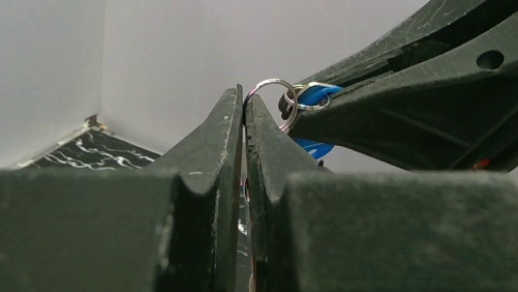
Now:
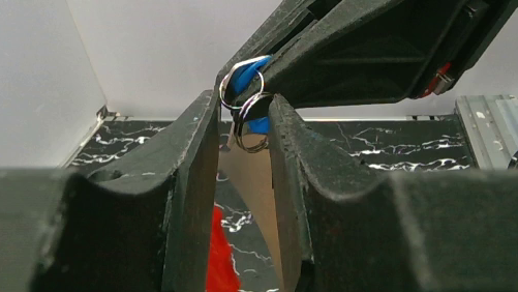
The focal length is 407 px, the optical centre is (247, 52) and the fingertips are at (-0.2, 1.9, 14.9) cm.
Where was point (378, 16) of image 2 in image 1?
[450, 85]
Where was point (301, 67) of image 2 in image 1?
[366, 107]
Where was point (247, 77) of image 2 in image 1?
[317, 97]
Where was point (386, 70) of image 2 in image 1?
[428, 148]
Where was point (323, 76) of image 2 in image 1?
[377, 125]
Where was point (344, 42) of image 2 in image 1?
[408, 102]
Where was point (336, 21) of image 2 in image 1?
[411, 77]
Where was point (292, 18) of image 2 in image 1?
[370, 63]
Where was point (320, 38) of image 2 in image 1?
[392, 86]
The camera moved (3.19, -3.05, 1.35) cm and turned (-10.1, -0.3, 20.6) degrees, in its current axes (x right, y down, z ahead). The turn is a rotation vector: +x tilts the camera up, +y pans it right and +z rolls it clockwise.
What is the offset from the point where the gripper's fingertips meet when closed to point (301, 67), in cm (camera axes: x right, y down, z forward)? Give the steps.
In image 1: (366, 107)
Lens distortion: small
Corrected for the turn = (366, 107) rotated by (10.1, 0.3, -20.6) degrees = (367, -9)
Disparity in y = -9 - 67 = -76 px
Pixels from centre = -9 - 52 = -61 px
Depth = (focal length * move down - pixels from centre * move ahead) / disparity = (407 * (-3.05) - (-61) * 1.35) / (-76) = (-1241.35 - (-82.35)) / (-76) = -1159 / (-76) = 15.2 cm
Right of the camera = (x - centre x) * depth / focal length = (301 - 247) * 15.2 / 407 = 2.0 cm
Down from the camera = (y - centre y) * depth / focal length = (67 - 52) * 15.2 / 407 = 0.6 cm
From the fingertips = (right, down, depth) - fingertips = (2.0, 0.6, 15.2) - (-0.2, 1.9, 14.9) = (2.2, -1.3, 0.3) cm
Between the fingers? maybe
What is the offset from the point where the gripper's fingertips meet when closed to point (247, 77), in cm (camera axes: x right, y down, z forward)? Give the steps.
In image 1: (317, 97)
Lens distortion: small
Corrected for the turn = (317, 97) rotated by (10.1, 0.3, -20.6) degrees = (318, -1)
Disparity in y = -1 - 77 = -78 px
Pixels from centre = -1 - 52 = -53 px
Depth = (focal length * move down - pixels from centre * move ahead) / disparity = (407 * (-3.05) - (-53) * 1.35) / (-78) = (-1241.35 - (-71.55)) / (-78) = -1169.8 / (-78) = 15.0 cm
Right of the camera = (x - centre x) * depth / focal length = (247 - 247) * 15.0 / 407 = 0.0 cm
Down from the camera = (y - centre y) * depth / focal length = (77 - 52) * 15.0 / 407 = 0.9 cm
From the fingertips = (right, down, depth) - fingertips = (0.0, 0.9, 15.0) - (-0.2, 1.9, 14.9) = (0.2, -1.0, 0.1) cm
Between the fingers? maybe
